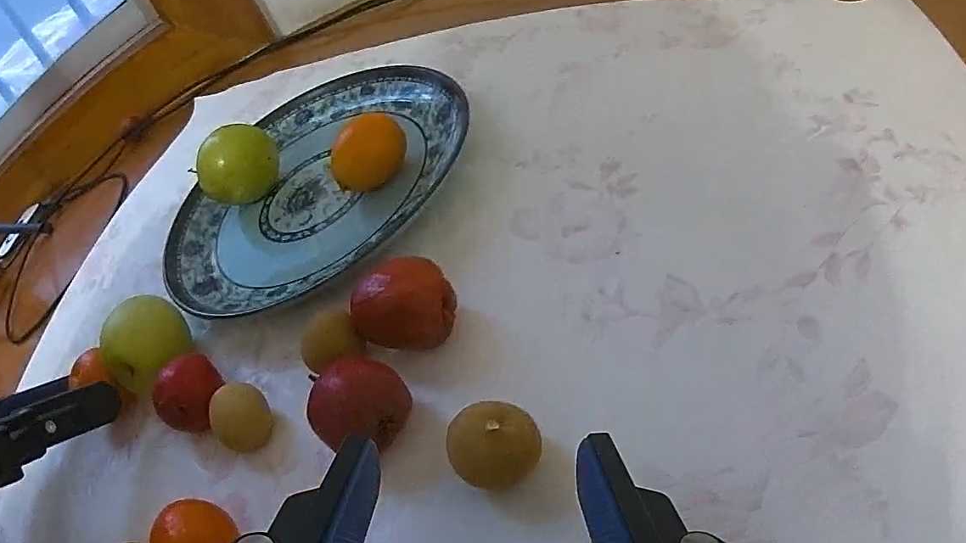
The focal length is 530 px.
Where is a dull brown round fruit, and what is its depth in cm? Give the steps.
Position in the image: (491, 438)
Endpoints: (446, 445), (541, 445)
Size in pixels = 541 − 446 = 95 px
Physical size ≈ 2.5 cm
Distance = focal length × physical size / size in pixels = 530 × 2.5 / 95 = 13.9 cm
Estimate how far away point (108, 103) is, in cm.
45.8
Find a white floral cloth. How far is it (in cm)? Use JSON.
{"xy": [755, 238], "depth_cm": 16.1}
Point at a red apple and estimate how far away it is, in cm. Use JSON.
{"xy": [184, 384], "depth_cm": 17.4}
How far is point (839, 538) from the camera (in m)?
0.103
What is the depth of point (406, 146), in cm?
22.5
